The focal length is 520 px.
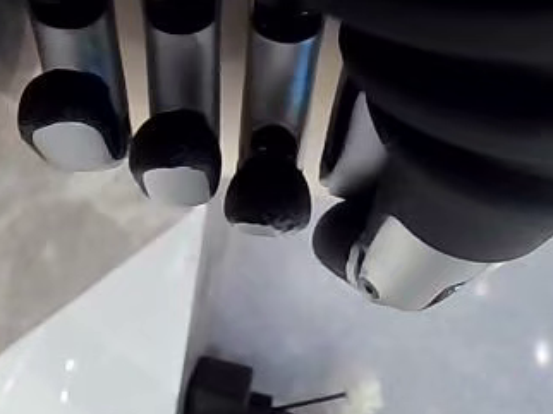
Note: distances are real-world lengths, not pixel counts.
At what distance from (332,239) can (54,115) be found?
0.062 m

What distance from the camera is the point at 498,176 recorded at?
68 mm

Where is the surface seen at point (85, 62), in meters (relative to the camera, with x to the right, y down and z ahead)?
(-0.036, -0.027, 0.097)

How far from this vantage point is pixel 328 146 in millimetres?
116

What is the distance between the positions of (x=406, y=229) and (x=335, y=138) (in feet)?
0.102

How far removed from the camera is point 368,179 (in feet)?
0.347

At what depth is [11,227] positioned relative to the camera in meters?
0.140

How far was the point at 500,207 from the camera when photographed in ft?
0.232

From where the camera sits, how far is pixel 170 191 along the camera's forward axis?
110mm

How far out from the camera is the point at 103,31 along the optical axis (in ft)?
0.317

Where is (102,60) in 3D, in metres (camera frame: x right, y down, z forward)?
(-0.033, -0.028, 0.099)

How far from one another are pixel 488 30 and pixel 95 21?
68 millimetres

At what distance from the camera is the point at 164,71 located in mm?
104

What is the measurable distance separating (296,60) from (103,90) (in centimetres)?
4.0

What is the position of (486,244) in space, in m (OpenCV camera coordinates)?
(0.031, 0.006, 0.081)

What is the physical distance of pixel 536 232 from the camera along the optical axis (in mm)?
75
